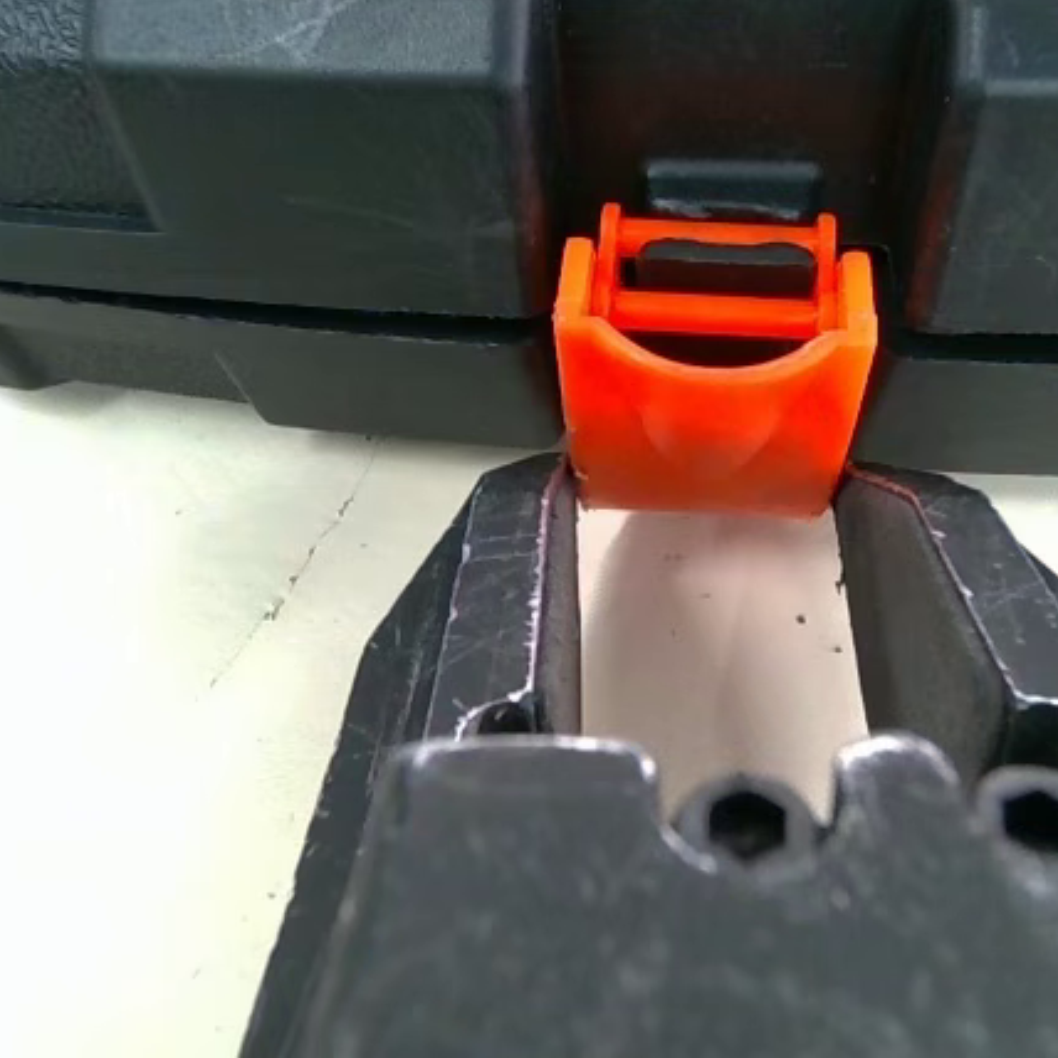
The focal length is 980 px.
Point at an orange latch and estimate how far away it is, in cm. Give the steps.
Position in the image: (718, 381)
Edges: (557, 353), (871, 371)
Span in the image = √((871 - 557)² + (371 - 353)²) = 315 px
Physical span ≈ 2.7 cm
Depth = focal length · physical span / span in the image = 980 · 2.7 / 315 = 8.4 cm
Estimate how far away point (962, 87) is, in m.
0.07
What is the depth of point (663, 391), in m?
0.09
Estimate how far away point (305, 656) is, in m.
0.11
